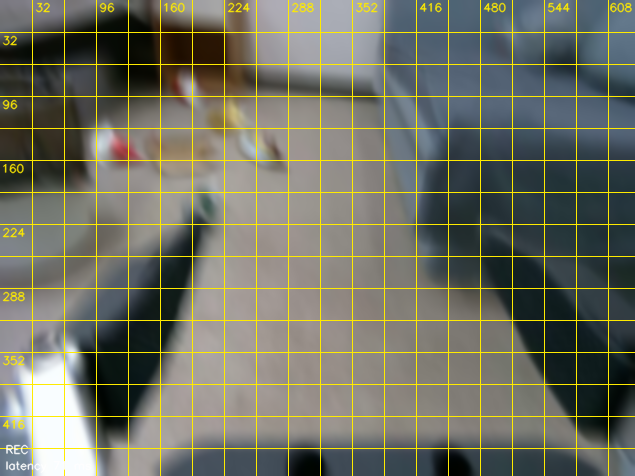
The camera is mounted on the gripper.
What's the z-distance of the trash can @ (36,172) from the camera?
approx. 55 cm
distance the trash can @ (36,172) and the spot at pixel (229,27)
approx. 119 cm
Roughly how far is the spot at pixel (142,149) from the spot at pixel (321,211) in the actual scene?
approx. 67 cm
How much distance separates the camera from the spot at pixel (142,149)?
approx. 110 cm
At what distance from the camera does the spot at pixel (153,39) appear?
approx. 163 cm
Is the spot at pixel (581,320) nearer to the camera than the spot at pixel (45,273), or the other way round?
the spot at pixel (581,320)
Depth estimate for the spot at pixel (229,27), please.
approx. 153 cm
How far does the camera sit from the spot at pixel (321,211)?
approx. 88 cm
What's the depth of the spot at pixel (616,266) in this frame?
approx. 59 cm
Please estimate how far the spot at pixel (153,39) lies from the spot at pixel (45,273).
approx. 133 cm
